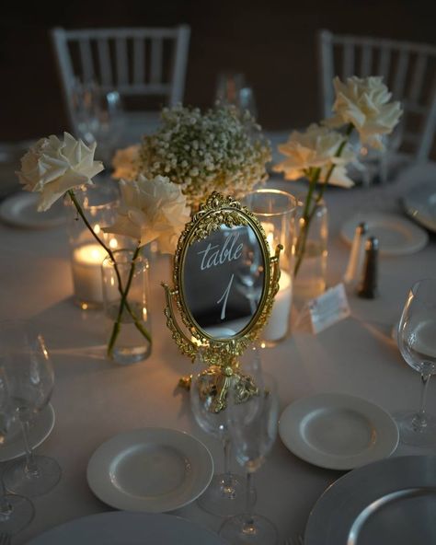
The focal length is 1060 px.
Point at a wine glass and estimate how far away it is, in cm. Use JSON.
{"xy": [215, 426], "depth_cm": 130.7}
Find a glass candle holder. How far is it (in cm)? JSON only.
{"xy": [276, 235], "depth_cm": 158.1}
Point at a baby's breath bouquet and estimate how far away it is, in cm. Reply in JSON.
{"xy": [207, 152], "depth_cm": 150.6}
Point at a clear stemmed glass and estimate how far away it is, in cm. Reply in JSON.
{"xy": [251, 456], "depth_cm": 124.1}
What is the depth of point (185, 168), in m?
1.51
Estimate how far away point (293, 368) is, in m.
1.56
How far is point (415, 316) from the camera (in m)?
1.42
